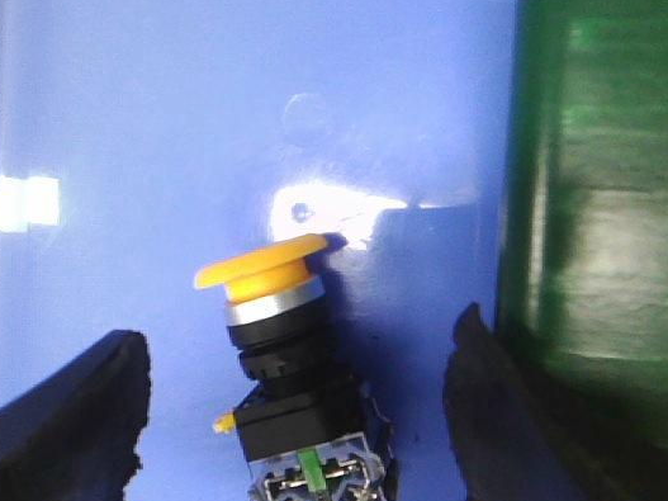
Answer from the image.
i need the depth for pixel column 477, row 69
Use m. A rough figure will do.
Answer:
0.17 m
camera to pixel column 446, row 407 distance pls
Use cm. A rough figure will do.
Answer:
13 cm
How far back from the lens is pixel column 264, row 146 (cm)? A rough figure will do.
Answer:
19 cm
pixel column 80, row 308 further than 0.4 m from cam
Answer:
Nope
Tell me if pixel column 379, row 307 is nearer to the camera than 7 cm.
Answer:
Nope
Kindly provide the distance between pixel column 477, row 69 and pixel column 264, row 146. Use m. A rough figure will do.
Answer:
0.07 m
